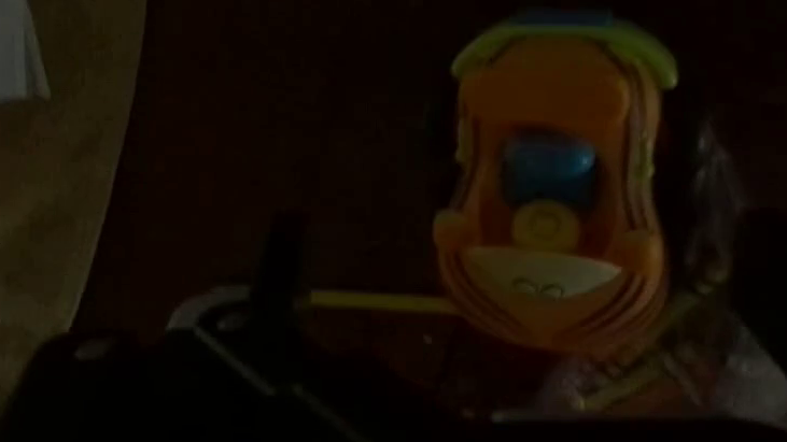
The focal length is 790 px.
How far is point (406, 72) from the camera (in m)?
0.303
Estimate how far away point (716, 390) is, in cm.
25.7
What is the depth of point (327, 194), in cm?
33.1
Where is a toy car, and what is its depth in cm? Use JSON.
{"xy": [554, 194], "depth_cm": 23.8}
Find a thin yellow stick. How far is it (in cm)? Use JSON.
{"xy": [377, 302], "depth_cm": 33.1}
